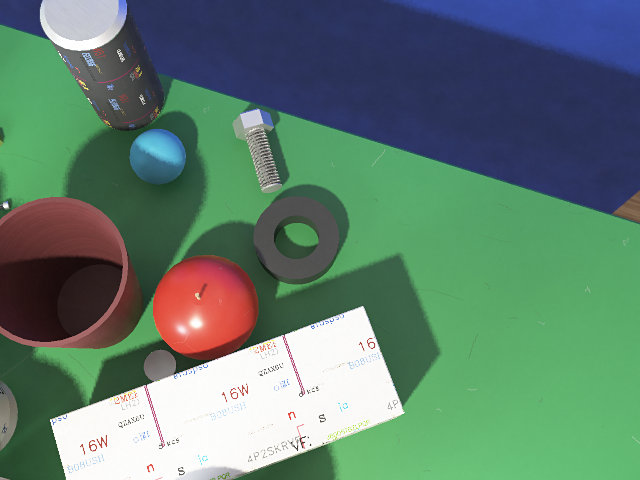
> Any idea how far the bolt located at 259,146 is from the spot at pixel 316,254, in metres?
Approx. 0.091 meters
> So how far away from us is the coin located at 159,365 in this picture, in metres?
Approx. 0.575 meters
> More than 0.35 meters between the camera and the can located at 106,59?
Yes
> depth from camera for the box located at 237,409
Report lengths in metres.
Approx. 0.500 meters
